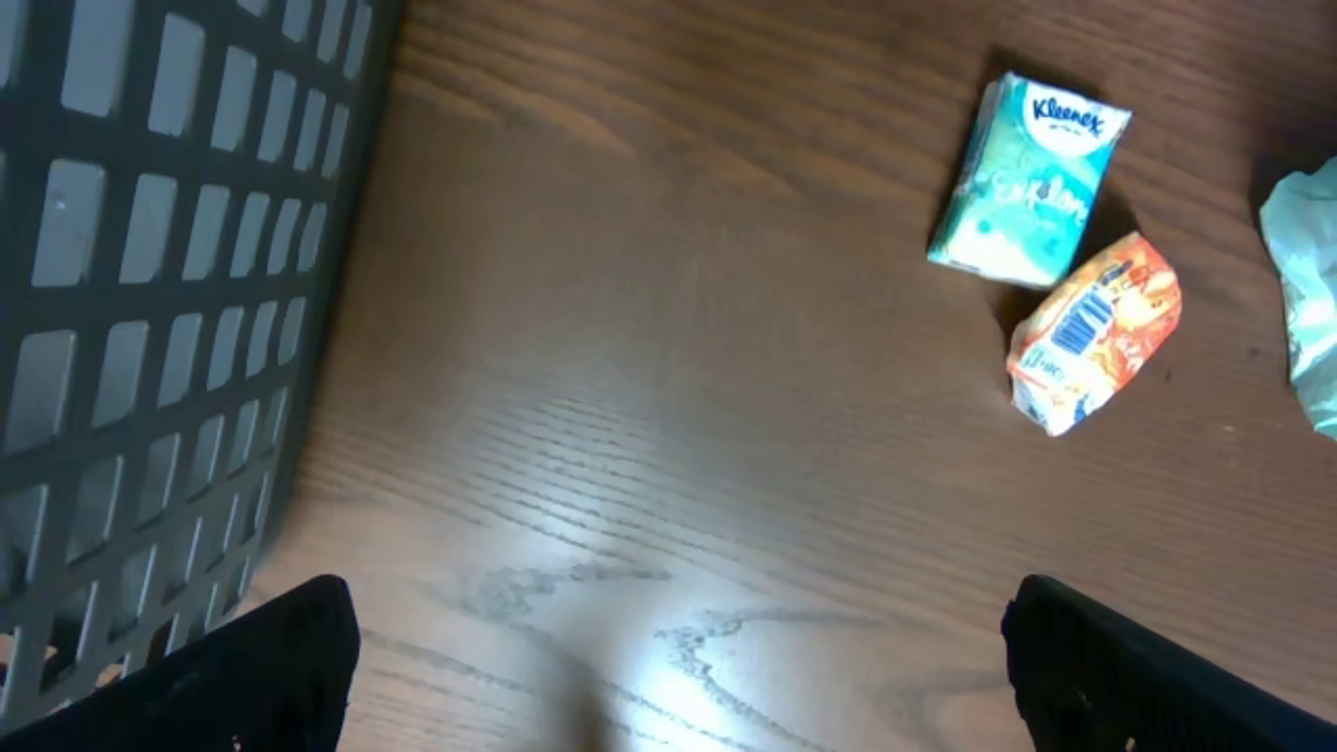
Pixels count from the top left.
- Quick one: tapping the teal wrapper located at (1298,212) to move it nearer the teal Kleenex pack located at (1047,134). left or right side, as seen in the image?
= right
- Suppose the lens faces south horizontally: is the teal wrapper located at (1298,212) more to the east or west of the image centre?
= west
